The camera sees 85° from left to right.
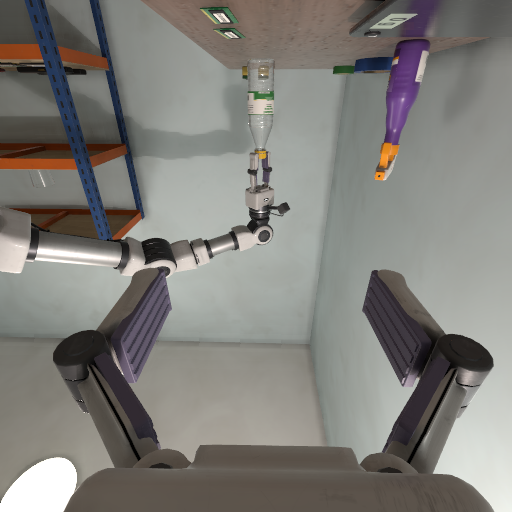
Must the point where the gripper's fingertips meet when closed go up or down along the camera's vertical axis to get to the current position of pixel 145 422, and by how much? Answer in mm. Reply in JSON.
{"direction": "down", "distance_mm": 25}

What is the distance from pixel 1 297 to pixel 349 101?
8.163 ft

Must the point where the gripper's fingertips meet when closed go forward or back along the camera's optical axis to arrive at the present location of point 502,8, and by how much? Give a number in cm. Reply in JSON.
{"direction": "forward", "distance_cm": 9.4}

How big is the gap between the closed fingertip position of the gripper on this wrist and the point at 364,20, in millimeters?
305

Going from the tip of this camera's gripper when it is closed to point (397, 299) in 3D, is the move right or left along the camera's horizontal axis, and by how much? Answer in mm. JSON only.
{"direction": "right", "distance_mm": 51}

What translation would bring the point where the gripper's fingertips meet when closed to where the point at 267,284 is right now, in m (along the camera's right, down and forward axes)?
(0.070, 0.170, 1.665)

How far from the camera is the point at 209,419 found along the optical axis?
1.577 metres

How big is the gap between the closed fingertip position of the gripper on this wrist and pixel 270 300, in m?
1.756

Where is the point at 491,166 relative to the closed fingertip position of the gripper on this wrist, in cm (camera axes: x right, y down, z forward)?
(36.6, -15.7, 29.9)

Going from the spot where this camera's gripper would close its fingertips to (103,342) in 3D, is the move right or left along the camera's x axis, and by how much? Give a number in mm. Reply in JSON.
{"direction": "left", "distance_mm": 55}

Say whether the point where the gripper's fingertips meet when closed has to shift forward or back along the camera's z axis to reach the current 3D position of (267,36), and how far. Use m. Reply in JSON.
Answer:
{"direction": "forward", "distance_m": 0.294}

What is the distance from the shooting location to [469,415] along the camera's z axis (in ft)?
1.547

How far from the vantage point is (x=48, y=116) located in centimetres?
134.1

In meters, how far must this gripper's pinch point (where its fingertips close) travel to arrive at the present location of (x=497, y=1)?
0.290

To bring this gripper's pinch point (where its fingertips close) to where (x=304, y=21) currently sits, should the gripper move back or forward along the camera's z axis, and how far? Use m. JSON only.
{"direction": "forward", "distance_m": 0.209}

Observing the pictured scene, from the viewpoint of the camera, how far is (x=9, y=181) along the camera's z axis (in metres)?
1.509

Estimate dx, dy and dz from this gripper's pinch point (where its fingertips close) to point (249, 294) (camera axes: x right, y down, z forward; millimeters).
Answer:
(-49, 242, 1710)

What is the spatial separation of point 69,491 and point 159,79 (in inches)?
75.99

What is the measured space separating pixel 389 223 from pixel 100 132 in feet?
4.576

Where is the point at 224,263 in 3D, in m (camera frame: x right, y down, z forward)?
(-0.198, 0.047, 1.730)
